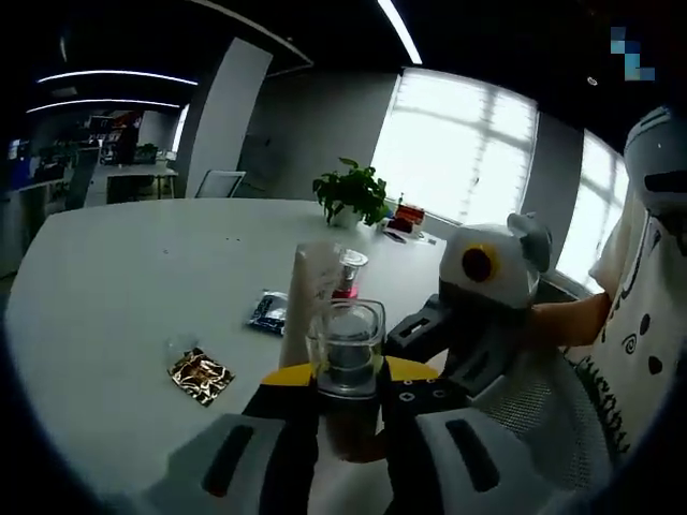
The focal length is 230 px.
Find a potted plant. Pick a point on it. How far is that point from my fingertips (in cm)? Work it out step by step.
Where the fingertips would meet: pixel (344, 344), depth ≈ 12.4 cm
Potted plant: pixel (351, 197), depth ≈ 99.7 cm
Ahead = object depth − fingertip depth = 99.7 − 12.4 = 87.3 cm
Right of the fingertips ≈ 1.6 cm
Down from the fingertips ≈ -31.5 cm
Distance = √(ahead² + right² + down²) = √(87.3² + 1.6² + (-31.5)²) = 92.8 cm
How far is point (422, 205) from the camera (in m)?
2.337
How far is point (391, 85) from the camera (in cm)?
215.0
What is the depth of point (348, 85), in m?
2.355
